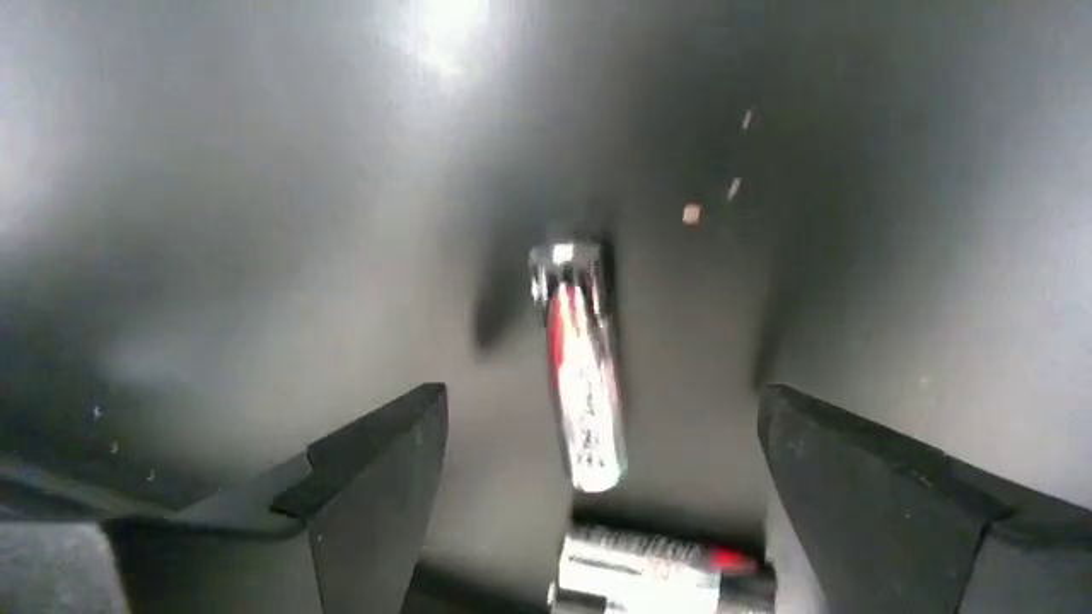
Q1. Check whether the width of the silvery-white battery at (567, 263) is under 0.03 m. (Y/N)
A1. Y.

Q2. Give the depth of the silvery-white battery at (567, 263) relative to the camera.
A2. From the lens, the silvery-white battery at (567, 263) is about 10.9 cm away.

